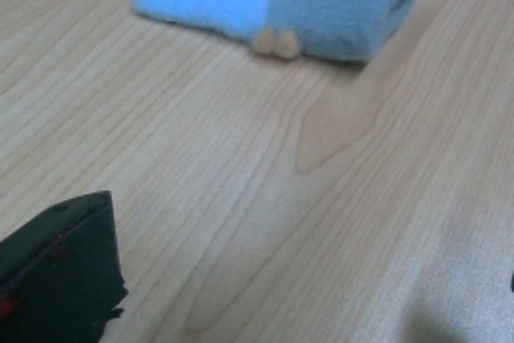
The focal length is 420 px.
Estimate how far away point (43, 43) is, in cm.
16.5
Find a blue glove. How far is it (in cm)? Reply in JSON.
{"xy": [318, 10], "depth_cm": 15.4}
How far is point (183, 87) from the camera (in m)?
0.153
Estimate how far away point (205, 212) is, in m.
0.125
